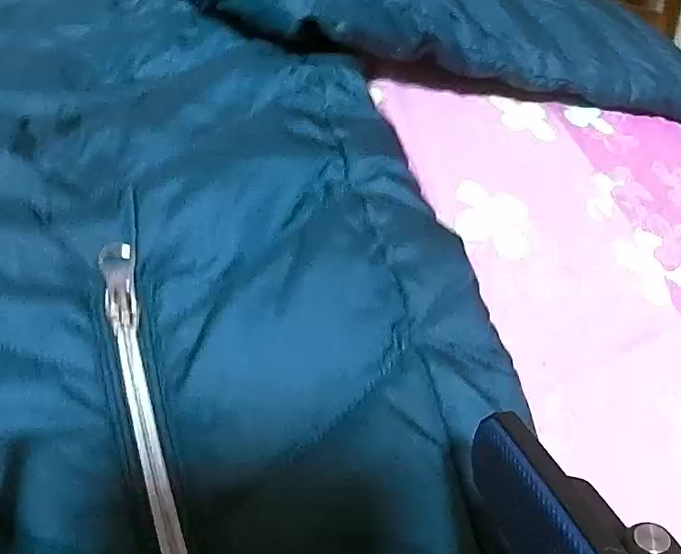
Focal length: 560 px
how about the bedspread at [633, 247], is it farther than 0.5 m from the camera
True or false?
False

What distance separates pixel [31, 334] from the camera, in meters?
0.138

Hey, which is nearer the camera, pixel [401, 90] or the jacket at [3, 174]?
jacket at [3, 174]

Tell me how far into the scene pixel [154, 498] sits, measured from the camera. Answer in meters.
0.123

Give the depth of pixel [182, 477] relative to the camera. Answer in meters.
0.128

Tell me how far into the scene pixel [36, 24] sits, measured from the camera. Answer in meters.
0.239

What's the z-distance of pixel [180, 117] from the camera, in meters?
0.198

Give me the range from the camera to pixel [569, 548]. Answer in meters.
0.076

